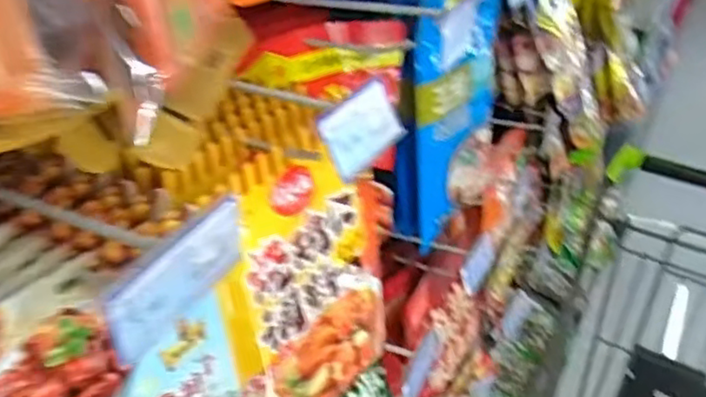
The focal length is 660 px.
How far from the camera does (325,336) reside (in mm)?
511

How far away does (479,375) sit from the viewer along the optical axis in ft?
3.456

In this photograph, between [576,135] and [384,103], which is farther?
[576,135]

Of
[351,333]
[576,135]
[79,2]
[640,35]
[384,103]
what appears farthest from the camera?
[640,35]

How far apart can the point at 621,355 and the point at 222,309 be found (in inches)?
32.48

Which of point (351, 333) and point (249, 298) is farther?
point (351, 333)

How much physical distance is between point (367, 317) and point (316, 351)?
0.070 metres

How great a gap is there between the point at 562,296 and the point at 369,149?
163.5 centimetres

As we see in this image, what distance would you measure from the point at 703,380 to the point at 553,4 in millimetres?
610

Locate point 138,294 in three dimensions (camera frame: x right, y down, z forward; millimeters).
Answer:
(-87, 39, 266)

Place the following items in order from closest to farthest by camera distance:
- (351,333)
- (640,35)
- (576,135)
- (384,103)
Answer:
(384,103) < (351,333) < (576,135) < (640,35)

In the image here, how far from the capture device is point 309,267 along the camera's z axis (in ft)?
1.581

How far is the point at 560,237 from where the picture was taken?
195.8 cm

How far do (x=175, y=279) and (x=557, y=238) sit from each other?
1.809 m

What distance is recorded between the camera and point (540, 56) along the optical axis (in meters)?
0.972

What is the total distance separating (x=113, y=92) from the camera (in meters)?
0.281

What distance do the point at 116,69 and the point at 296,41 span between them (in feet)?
1.085

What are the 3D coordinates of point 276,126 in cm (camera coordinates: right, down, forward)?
(-5.7, -5.3, 48.4)

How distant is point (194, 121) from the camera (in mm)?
312

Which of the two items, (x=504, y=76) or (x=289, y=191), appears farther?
(x=504, y=76)

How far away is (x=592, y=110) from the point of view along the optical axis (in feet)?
5.683

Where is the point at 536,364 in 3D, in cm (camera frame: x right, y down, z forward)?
(47.5, 43.1, 171.1)

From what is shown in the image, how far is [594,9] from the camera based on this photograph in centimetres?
136.4
